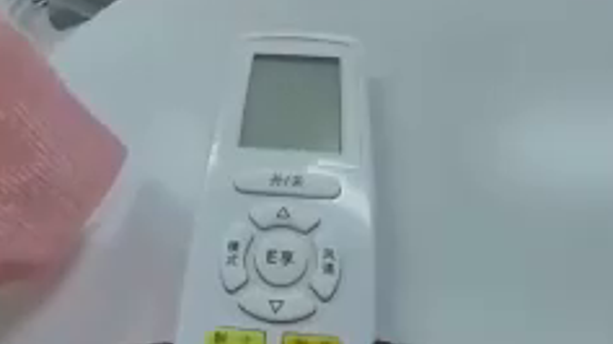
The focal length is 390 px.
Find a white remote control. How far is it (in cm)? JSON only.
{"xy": [272, 337], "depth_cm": 9.4}
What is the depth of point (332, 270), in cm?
9.8
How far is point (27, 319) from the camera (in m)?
0.155
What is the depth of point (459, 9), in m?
0.167
